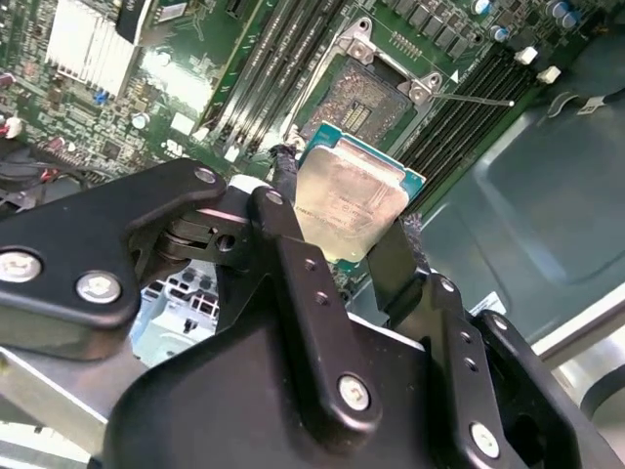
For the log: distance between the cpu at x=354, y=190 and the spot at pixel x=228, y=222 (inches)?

2.2 inches

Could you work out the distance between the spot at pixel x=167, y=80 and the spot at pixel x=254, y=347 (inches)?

9.0 inches

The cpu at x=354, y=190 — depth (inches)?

5.5 inches

